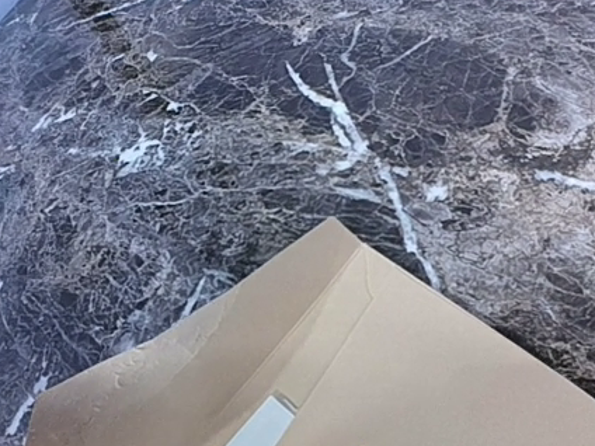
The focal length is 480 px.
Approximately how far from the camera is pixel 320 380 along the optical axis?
15.5 cm

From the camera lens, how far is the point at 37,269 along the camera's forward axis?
23.3 cm

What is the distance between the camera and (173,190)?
227 millimetres

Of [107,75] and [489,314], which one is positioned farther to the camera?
[107,75]

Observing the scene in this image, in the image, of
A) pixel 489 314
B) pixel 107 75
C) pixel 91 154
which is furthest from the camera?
pixel 107 75

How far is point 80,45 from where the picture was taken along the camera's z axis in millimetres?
346

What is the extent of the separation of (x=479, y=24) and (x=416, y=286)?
5.71 inches

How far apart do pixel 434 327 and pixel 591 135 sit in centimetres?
10.5

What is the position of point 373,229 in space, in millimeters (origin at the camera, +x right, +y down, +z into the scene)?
(29, 2, 183)

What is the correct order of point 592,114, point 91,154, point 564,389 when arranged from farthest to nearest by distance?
point 91,154
point 592,114
point 564,389

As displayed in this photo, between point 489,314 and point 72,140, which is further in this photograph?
point 72,140

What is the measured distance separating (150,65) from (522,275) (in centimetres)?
25.1

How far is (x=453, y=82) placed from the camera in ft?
0.675

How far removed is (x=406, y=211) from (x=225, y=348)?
3.36 inches

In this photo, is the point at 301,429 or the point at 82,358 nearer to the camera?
the point at 301,429

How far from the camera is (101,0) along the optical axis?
1.249ft

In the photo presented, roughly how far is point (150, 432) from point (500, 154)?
173mm

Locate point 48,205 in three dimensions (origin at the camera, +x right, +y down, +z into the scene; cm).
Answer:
(-14.6, -1.1, 25.6)

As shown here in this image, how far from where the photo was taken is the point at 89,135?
0.276 m

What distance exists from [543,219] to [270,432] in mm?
123

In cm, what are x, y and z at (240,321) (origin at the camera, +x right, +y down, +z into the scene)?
(-2.1, 3.6, 17.3)

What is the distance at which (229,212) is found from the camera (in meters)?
0.209

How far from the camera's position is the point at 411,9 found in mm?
240
